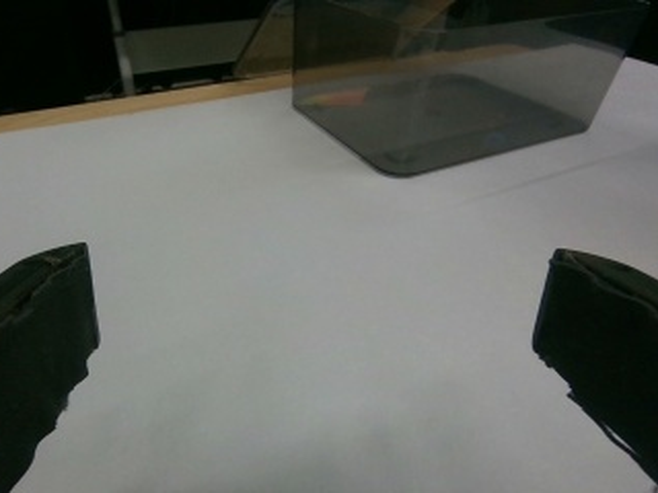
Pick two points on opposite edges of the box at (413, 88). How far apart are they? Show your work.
True size ≈ 25.3 cm
Endpoints: (295, 88), (607, 88)
Size in pixels = 607 - 295 = 312 px
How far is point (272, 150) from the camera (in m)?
0.35
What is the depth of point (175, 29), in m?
1.62
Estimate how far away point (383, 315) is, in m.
0.22
